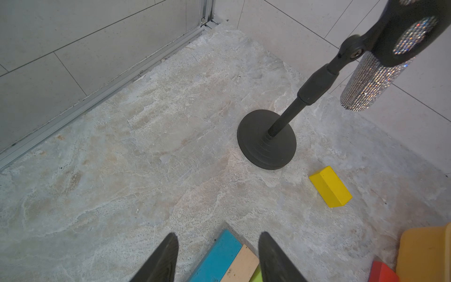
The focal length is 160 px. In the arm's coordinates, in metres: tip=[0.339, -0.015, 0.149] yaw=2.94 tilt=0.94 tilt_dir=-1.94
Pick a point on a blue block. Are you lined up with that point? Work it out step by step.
Blue block: at (210, 270)
Going straight down, the gripper lands at: (197, 232)
Error right in the picture ≈ 0.017 m
Error up in the picture ≈ -0.039 m
Picture right, in the arm's axes = (cos(yaw), sin(yaw)) = (cos(2.94), sin(2.94)) = (-0.980, 0.200)
Picture up, in the arm's axes = (-sin(yaw), cos(yaw)) = (-0.200, -0.980)
Move = error right × picture right + error up × picture up = 0.017 × (-0.980, 0.200) + (-0.039) × (-0.200, -0.980) = (-0.009, 0.042) m
Target = tip + move = (0.339, -0.015) + (-0.009, 0.042) = (0.330, 0.027) m
Length of the move = √((-0.009)² + 0.042²) = 0.043 m
Lined up (within 0.02 m)? 0.043 ≥ 0.02, so no
